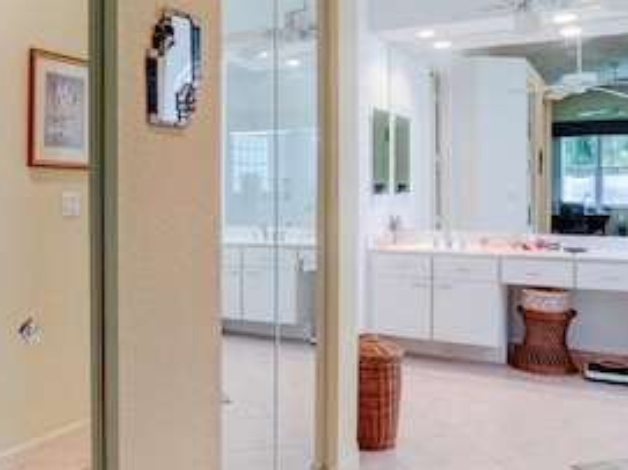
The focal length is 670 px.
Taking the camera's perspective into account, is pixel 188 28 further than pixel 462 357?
No

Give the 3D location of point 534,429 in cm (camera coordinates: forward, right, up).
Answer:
(409, 116, -106)

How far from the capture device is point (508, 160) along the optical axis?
5.35m

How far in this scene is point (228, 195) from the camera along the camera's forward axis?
267cm

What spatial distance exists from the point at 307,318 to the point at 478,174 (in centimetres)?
281

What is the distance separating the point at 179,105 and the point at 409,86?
3955mm

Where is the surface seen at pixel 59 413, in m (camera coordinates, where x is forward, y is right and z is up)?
(1.89, -0.74, -0.52)

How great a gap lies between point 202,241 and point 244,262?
979 mm

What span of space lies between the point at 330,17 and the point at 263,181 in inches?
31.1

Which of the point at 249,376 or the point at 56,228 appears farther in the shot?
the point at 249,376

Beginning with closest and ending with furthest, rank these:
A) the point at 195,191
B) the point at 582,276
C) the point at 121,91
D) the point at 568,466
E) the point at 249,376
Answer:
1. the point at 121,91
2. the point at 195,191
3. the point at 249,376
4. the point at 568,466
5. the point at 582,276

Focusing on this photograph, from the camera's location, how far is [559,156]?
5.15 metres

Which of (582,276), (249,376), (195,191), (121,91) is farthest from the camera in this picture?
(582,276)

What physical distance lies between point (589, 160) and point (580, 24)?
96 centimetres

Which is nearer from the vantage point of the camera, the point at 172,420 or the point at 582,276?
the point at 172,420

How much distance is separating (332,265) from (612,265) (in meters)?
2.61

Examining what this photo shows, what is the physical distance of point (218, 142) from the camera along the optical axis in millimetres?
2174

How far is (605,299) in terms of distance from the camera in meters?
5.31

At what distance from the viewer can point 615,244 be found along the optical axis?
5197 mm

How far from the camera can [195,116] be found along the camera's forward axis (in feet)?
6.71

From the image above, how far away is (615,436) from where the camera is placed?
404 cm

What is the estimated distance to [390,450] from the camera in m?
3.62

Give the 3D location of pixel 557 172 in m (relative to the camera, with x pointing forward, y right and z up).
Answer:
(5.20, 1.68, 0.47)
